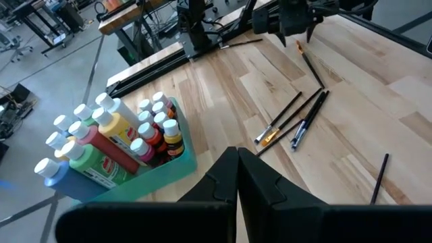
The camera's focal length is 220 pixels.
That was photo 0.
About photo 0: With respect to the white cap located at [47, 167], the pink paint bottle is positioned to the right in the frame.
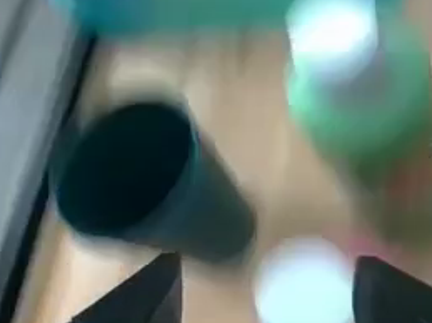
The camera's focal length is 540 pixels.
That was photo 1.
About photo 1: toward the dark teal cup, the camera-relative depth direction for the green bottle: farther
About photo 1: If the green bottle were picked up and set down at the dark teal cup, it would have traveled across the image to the left.
